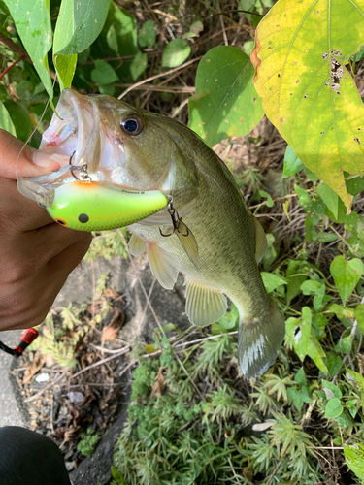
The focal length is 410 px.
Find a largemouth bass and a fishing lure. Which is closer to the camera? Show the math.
Largemouth bass: pixel (187, 219), depth ≈ 21.7 cm
Fishing lure: pixel (89, 201), depth ≈ 14.2 cm
Comparison: 14.2 < 21.7
Closer: fishing lure
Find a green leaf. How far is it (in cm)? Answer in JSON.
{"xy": [224, 96], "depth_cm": 26.8}
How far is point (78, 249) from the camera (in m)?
0.266
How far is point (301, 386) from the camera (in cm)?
35.1
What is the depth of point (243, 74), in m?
0.267
